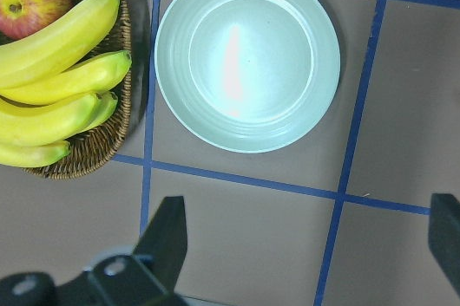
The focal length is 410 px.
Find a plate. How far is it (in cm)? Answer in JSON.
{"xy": [248, 54], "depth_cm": 44.2}
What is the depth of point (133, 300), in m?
0.083
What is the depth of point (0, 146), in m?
0.427
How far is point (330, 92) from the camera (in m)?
0.429
